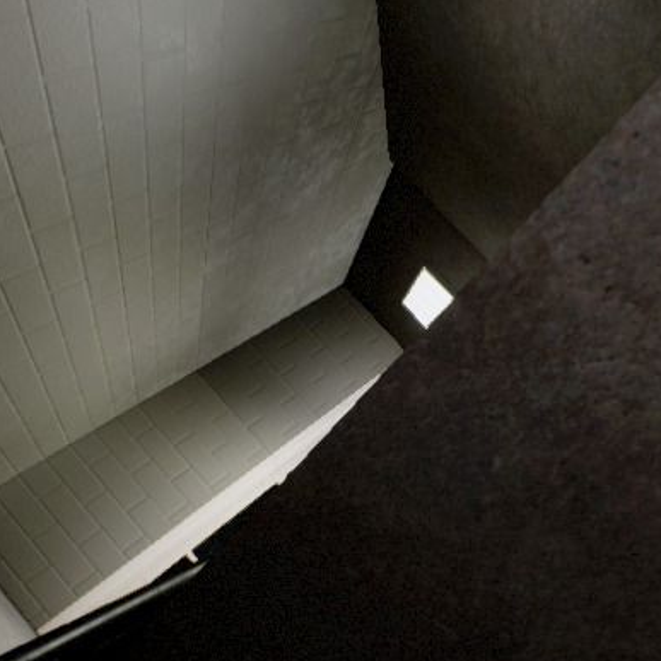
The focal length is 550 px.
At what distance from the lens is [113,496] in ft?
12.3

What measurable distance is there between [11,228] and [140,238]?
612mm

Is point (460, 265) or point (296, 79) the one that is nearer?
point (296, 79)

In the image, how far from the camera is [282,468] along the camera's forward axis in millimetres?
4275

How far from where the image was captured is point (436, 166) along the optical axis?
336cm

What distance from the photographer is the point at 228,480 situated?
397 centimetres

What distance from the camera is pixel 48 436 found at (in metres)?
3.61

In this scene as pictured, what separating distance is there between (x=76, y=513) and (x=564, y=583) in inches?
143

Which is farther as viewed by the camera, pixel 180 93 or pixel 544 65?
pixel 180 93

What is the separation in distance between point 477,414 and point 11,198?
2.02 meters

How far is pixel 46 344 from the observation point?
2.92 metres

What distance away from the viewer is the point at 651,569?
65 centimetres

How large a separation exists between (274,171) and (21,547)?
271cm

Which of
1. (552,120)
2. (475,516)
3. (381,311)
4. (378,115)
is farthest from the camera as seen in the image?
(381,311)

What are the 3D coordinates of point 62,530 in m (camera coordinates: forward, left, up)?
(3.57, 1.67, -1.29)

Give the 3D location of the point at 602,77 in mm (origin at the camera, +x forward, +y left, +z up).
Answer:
(1776, -881, 802)

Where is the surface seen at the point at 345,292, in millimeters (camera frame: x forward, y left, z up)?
(5171, -174, 318)

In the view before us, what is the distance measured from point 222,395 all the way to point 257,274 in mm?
1037

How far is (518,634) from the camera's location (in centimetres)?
76

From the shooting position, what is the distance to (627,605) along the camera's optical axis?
0.67 meters

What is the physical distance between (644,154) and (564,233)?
118mm

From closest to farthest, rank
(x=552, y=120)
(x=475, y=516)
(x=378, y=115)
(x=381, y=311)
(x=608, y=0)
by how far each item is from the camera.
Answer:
(x=475, y=516) → (x=608, y=0) → (x=552, y=120) → (x=378, y=115) → (x=381, y=311)

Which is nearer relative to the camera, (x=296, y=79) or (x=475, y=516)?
(x=475, y=516)
